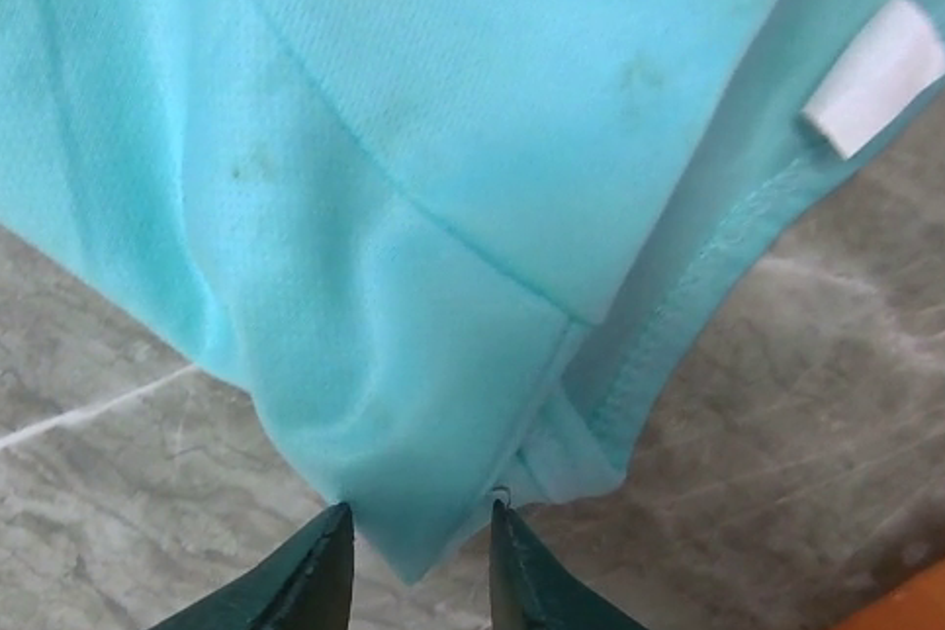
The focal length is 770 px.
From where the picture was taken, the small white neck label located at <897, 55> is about 13.8cm away.
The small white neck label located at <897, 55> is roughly 1.5cm across.
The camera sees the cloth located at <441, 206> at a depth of 12.8cm.
